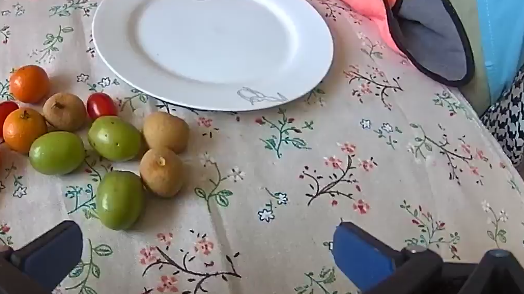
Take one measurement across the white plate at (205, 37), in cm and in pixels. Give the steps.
Physical size ≈ 20.3 cm
Edges: (93, 24), (333, 51)
Apparent size = √((333 - 93)² + (51 - 24)²) = 242 px
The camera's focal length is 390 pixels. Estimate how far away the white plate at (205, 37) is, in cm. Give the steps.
Depth = focal length × physical size / apparent size = 390 × 20.3 / 242 = 32.7 cm
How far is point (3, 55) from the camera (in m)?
0.306
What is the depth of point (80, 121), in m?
0.252
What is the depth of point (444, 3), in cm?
32.0
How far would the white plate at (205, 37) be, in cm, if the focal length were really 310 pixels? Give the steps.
Depth = focal length × physical size / apparent size = 310 × 20.3 / 242 = 26.0 cm
